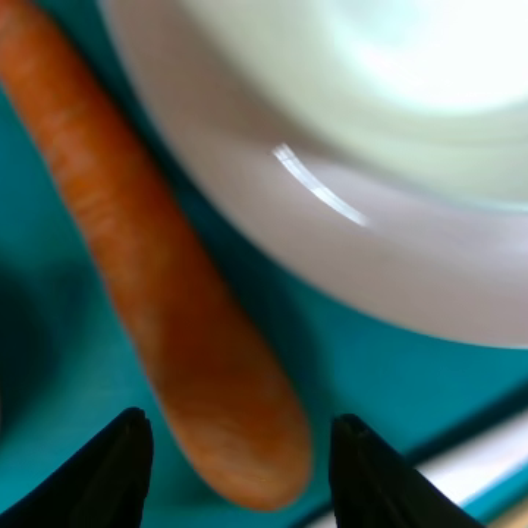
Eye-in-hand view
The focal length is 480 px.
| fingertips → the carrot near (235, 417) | 0.6cm |
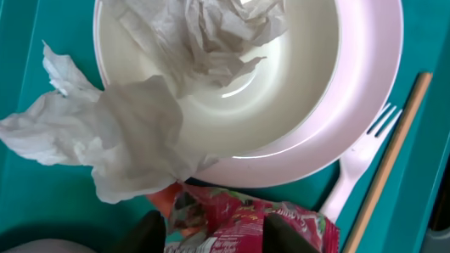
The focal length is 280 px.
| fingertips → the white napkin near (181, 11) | 9.0cm |
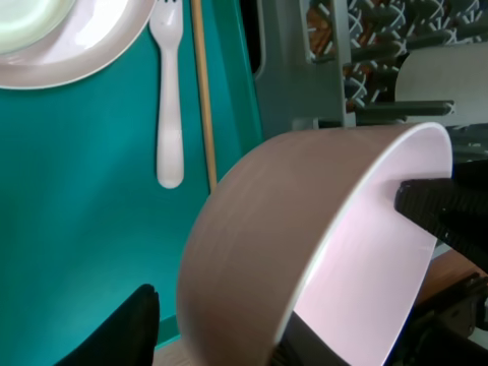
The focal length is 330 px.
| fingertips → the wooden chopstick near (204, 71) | 20.3cm |
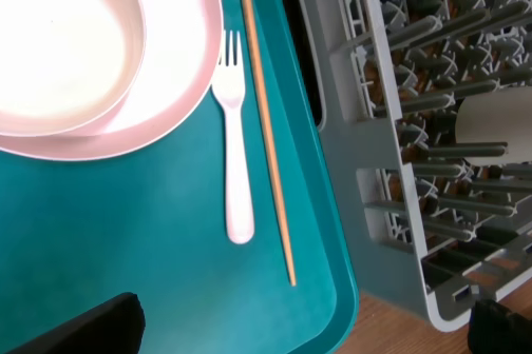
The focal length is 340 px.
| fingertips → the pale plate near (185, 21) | 22.8cm |
